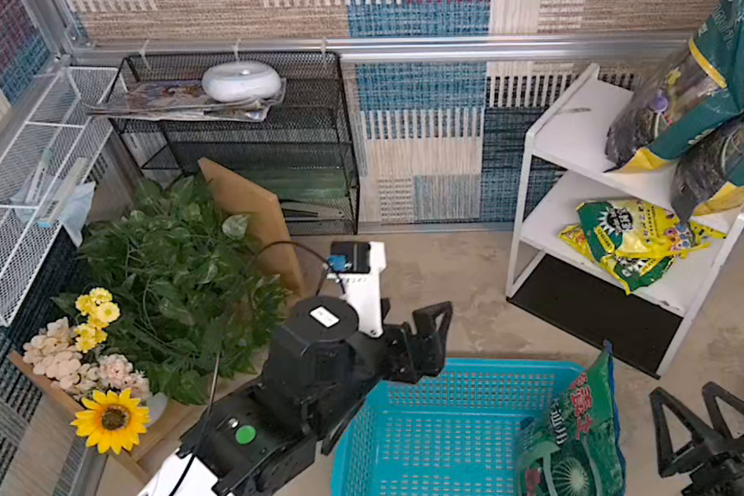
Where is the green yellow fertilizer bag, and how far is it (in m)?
(635, 243), 0.898 m
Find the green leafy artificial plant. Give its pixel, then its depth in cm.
(181, 275), 82.7 cm
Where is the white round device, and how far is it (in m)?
(237, 80), 0.904 m
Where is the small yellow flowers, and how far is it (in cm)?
(99, 307), 71.3 cm
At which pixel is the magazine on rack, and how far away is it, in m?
(182, 99), 0.912 m
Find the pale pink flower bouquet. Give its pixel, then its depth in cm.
(54, 352), 75.8 cm
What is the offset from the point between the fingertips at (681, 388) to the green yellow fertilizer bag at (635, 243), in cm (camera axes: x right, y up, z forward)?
4.2, 16.4, 27.6
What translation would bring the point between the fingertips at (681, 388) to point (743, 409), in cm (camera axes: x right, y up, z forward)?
5.8, -1.9, -1.0
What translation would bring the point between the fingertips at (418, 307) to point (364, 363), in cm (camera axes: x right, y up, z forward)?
-4.6, -4.9, -11.7
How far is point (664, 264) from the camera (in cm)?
90.5
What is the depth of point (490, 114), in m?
1.081
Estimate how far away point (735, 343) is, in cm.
105.6
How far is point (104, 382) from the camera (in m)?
0.768
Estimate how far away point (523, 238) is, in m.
0.980
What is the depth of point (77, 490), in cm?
95.3
